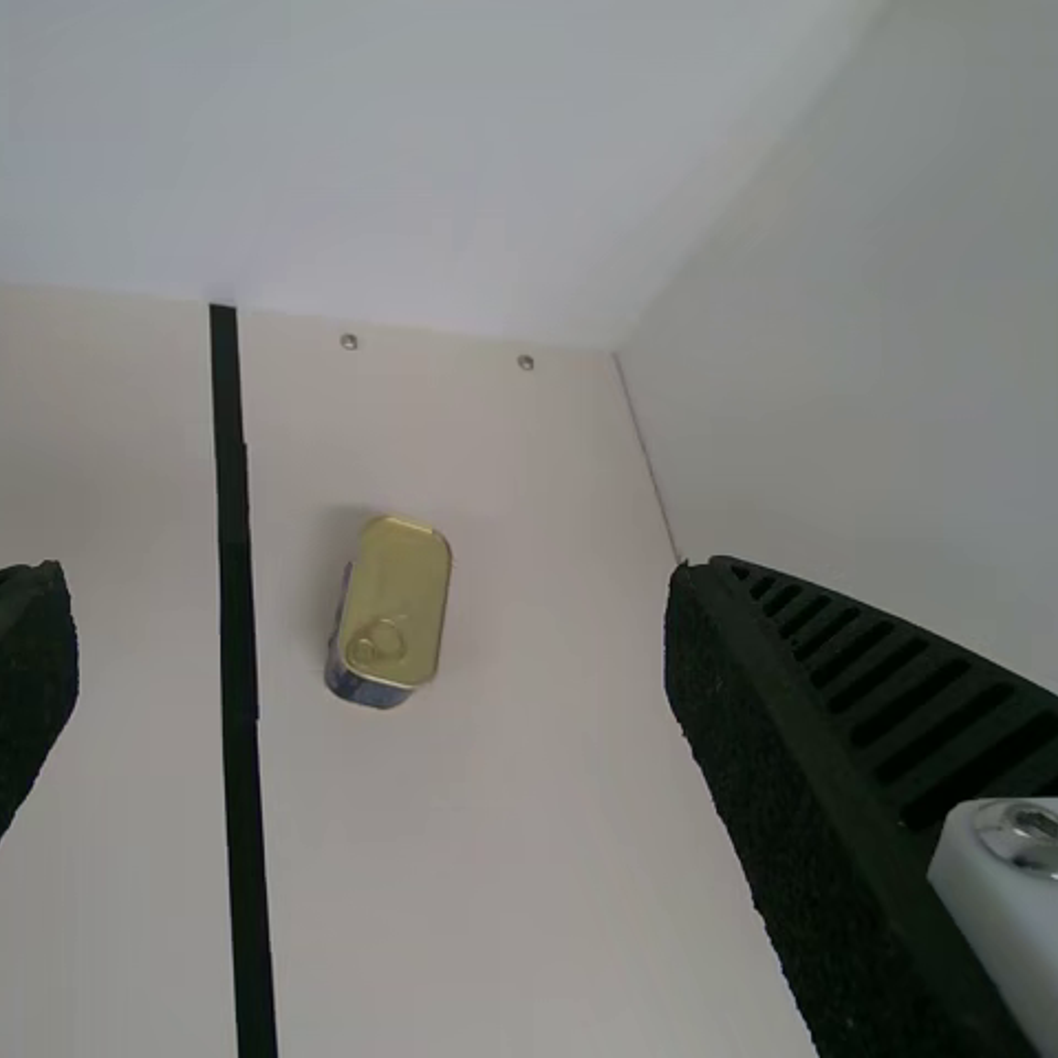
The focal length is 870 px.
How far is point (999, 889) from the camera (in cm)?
5.7
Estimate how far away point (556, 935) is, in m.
0.463
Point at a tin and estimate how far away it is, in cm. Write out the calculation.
Pixel: (395, 600)
Endpoints: (371, 705), (413, 520)
Span in pixels = √((413 − 371)² + (705 − 520)²) = 190 px
Real span ≈ 10.7 cm
Distance = focal length × real span / span in pixels = 870 × 10.7 / 190 = 49.0 cm
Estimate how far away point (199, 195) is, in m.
0.519
